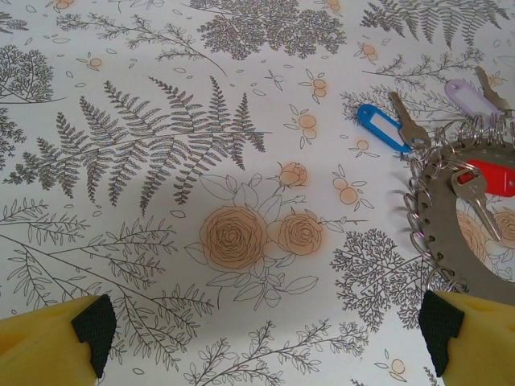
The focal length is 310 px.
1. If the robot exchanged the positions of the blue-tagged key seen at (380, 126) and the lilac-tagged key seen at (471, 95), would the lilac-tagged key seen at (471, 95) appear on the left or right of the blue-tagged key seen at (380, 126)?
left
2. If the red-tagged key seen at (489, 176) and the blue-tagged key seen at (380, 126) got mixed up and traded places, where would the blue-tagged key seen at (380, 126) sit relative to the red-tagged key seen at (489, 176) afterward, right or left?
right
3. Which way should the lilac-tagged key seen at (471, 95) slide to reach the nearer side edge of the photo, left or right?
right
